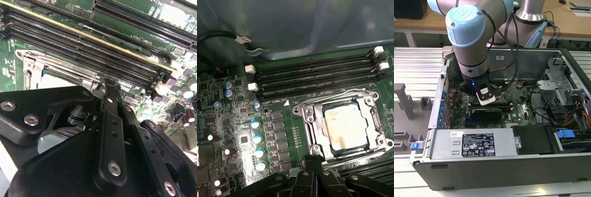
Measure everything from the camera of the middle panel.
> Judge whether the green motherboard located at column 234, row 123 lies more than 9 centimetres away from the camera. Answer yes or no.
yes
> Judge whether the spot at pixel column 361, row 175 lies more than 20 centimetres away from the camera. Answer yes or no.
no
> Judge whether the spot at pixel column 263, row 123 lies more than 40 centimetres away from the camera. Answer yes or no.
no
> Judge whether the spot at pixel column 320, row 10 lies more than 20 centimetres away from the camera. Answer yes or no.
no
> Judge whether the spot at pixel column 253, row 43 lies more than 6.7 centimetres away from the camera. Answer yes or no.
yes
